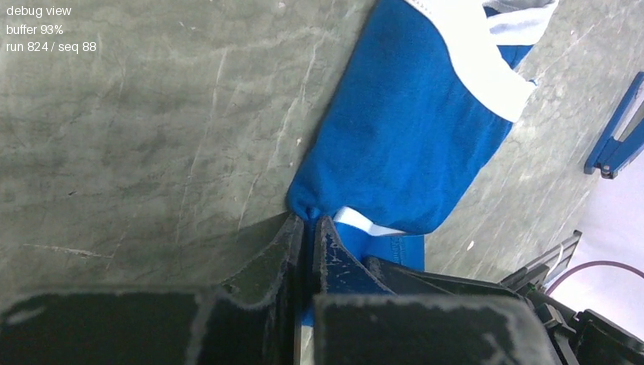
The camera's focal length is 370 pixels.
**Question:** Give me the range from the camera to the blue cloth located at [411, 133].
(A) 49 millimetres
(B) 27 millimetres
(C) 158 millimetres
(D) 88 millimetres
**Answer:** (C)

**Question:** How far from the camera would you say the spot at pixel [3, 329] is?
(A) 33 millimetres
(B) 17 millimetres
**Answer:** (A)

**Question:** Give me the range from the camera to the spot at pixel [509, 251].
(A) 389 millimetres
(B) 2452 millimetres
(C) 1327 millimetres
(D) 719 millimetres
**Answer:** (A)

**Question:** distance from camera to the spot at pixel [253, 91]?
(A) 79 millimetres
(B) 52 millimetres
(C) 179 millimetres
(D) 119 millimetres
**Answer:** (D)

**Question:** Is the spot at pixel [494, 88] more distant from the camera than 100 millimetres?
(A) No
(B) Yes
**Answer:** (B)

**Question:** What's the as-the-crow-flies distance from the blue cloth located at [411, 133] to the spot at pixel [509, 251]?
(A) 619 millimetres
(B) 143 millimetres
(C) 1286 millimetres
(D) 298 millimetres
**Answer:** (D)

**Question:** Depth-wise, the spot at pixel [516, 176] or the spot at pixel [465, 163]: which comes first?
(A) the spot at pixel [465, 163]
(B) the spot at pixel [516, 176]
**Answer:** (A)

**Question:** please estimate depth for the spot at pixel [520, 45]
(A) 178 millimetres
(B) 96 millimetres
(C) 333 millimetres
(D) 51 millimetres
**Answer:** (A)

